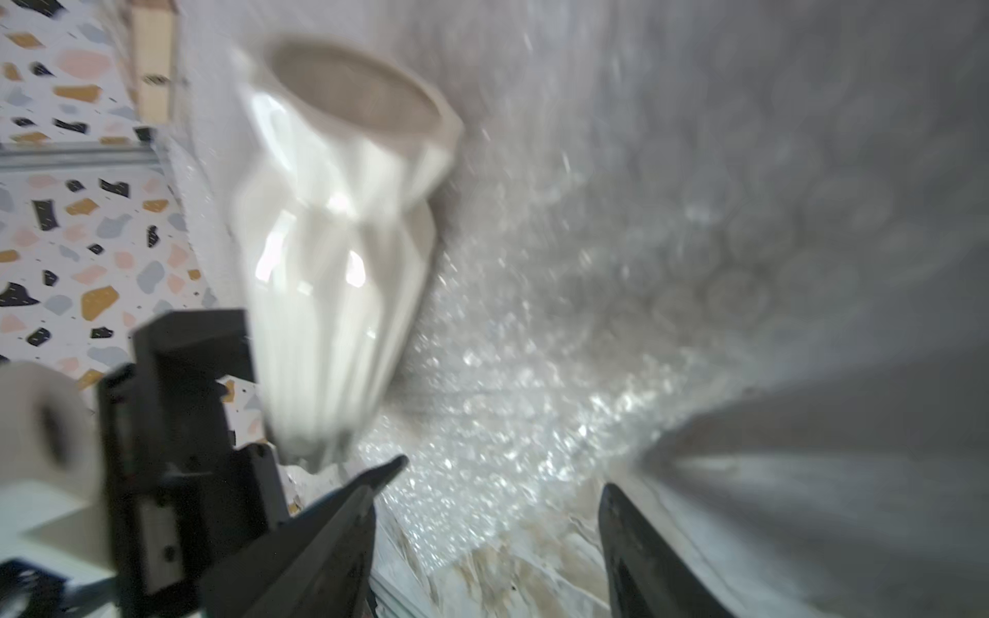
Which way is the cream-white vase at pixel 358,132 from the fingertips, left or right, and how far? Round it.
Left by 0.03 m
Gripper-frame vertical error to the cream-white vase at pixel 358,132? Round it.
Up by 0.09 m
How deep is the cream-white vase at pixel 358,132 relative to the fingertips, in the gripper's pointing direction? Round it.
0.02 m
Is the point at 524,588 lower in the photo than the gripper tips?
Yes
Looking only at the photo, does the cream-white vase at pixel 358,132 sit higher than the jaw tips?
Yes
